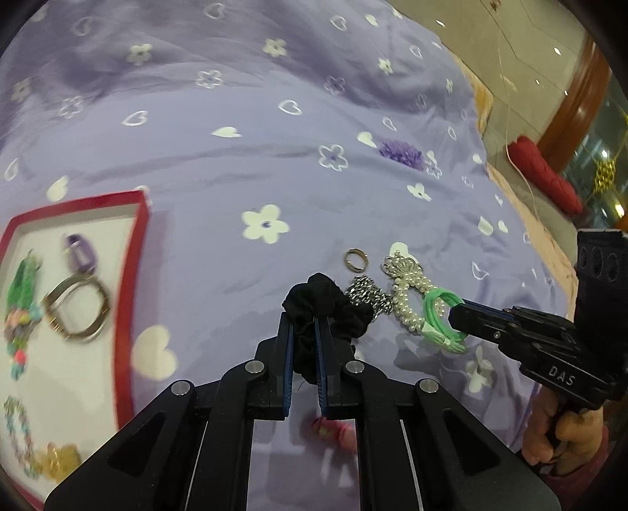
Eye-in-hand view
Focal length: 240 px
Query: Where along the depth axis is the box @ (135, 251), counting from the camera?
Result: 15.7 cm
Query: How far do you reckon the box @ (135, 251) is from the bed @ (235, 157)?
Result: 15.5 cm
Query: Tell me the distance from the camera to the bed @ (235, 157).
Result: 25.2 cm
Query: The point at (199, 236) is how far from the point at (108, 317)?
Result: 10.3 cm
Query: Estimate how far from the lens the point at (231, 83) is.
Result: 31.6 cm
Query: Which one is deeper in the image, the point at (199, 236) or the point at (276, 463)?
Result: the point at (199, 236)
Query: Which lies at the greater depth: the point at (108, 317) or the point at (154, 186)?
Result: the point at (154, 186)
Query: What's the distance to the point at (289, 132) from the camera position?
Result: 30.8 cm
